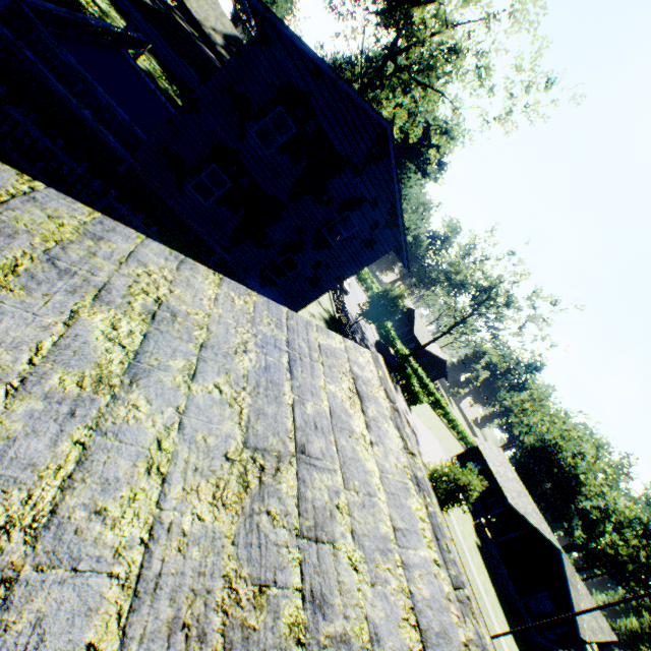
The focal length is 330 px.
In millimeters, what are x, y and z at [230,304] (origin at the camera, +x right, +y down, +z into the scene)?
(-813, -178, 2783)

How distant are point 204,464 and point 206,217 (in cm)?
1498

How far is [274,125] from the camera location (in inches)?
843

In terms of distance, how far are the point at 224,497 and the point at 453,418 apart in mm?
71557

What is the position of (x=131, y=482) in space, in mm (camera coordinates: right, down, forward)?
(-830, 673, 1394)

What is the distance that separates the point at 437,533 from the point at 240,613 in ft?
5.08

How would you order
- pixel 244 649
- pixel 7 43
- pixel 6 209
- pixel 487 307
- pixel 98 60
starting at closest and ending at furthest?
1. pixel 244 649
2. pixel 6 209
3. pixel 7 43
4. pixel 98 60
5. pixel 487 307

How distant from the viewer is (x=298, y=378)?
2619mm

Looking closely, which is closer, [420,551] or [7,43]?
[420,551]

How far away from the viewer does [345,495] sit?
2051 millimetres

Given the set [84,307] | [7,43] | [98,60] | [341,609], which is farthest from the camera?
[98,60]

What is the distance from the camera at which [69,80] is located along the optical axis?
11453mm

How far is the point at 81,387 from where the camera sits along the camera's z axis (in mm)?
1551

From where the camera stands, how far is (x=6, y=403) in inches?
52.2

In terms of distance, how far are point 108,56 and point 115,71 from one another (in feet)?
3.73

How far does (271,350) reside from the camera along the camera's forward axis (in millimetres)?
2668

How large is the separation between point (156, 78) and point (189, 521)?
109 feet

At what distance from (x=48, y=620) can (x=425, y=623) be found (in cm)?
174

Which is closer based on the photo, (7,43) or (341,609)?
(341,609)

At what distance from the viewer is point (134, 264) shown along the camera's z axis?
2402mm

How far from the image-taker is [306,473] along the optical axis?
199 centimetres

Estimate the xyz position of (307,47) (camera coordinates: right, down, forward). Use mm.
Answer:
(-611, -9548, 11172)

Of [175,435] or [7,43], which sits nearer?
[175,435]
